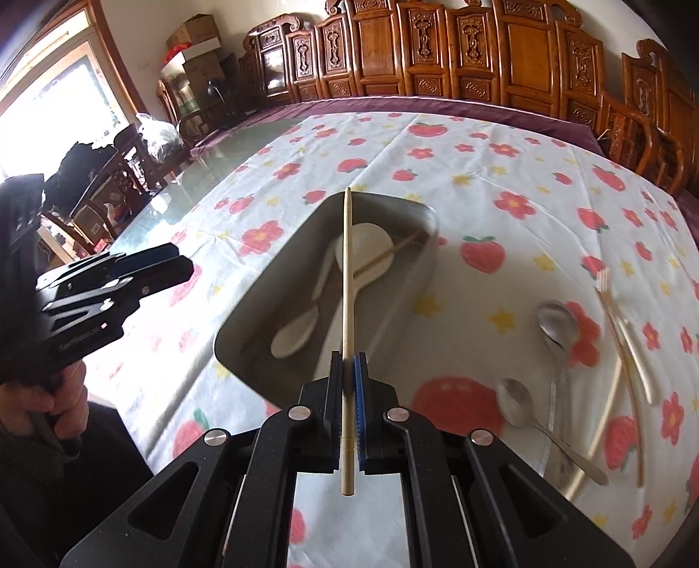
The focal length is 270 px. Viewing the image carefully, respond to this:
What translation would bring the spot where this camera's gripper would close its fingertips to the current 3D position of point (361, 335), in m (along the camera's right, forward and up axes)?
(0.010, 0.100, 0.002)

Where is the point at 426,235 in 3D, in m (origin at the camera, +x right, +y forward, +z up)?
(0.076, 0.249, 0.058)

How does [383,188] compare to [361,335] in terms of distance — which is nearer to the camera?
[361,335]

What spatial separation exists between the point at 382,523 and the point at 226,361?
0.173 m

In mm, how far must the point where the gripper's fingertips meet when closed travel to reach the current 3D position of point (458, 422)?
106

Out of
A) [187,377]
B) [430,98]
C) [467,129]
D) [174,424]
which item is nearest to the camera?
[174,424]

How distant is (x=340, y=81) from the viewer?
1081 mm

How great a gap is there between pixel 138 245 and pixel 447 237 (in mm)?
622

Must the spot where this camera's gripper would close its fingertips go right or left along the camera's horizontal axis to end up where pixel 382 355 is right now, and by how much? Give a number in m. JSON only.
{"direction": "right", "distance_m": 0.023}

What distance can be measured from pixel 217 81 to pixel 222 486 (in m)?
1.982

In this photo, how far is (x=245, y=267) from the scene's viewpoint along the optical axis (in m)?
0.318

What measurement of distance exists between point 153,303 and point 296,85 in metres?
1.520

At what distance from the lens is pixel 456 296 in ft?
0.754

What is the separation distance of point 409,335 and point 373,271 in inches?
2.63

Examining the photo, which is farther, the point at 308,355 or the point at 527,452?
the point at 308,355

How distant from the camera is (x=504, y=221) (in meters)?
0.268

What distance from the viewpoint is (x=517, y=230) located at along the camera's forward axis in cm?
25.5

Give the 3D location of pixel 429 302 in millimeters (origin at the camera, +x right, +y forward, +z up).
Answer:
(73, 234, -6)

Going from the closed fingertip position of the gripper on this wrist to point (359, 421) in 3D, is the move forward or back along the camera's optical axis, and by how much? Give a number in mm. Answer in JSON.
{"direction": "back", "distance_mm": 46}

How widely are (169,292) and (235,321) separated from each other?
0.210m

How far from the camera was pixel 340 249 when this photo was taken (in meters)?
0.259

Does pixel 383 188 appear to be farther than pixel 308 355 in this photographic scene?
Yes

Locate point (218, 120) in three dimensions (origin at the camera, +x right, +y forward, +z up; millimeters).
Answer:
(-842, 1326, 1129)

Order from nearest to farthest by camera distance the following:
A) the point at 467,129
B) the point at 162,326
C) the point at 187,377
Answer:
the point at 187,377
the point at 162,326
the point at 467,129

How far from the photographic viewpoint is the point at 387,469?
6.7 cm

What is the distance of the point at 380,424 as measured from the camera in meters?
0.079

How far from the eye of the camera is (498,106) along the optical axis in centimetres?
75.0
